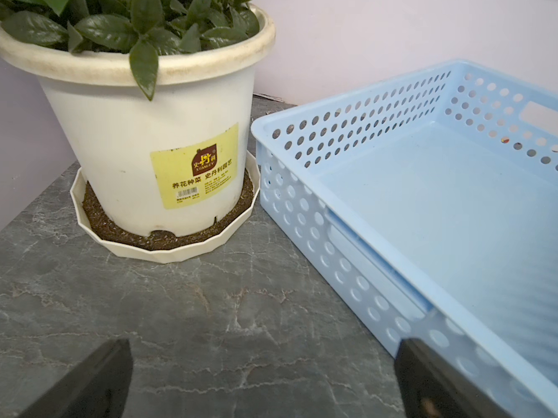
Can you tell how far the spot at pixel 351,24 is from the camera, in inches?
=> The spot at pixel 351,24 sits about 14.4 in away.
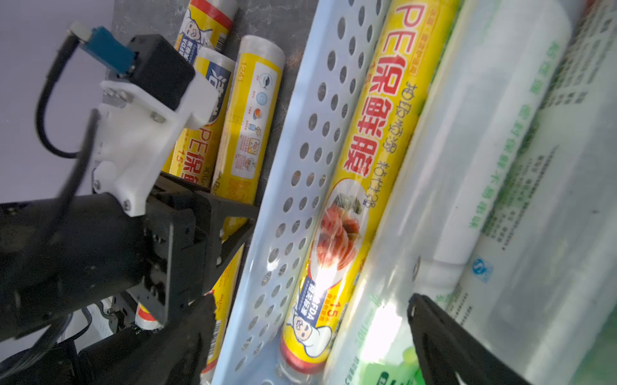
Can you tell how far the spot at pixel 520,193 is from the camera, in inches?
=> The spot at pixel 520,193 sits about 3.8 in away.
